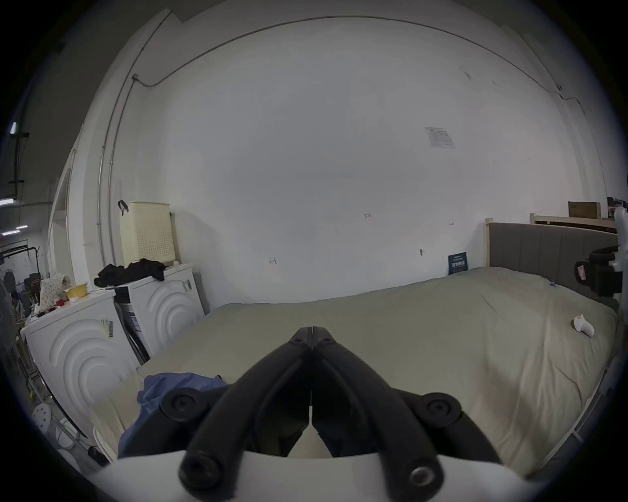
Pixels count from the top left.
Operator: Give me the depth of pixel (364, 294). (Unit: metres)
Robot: About 1.053 metres from the camera.
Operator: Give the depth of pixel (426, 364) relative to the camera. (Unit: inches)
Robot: It's about 16.1 inches away.
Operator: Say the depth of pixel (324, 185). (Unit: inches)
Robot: 43.9 inches.
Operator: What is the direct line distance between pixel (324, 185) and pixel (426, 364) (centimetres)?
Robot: About 105.8 centimetres apart.
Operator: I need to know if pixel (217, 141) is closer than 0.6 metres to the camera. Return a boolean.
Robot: false
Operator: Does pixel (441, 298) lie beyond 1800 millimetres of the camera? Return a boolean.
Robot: false
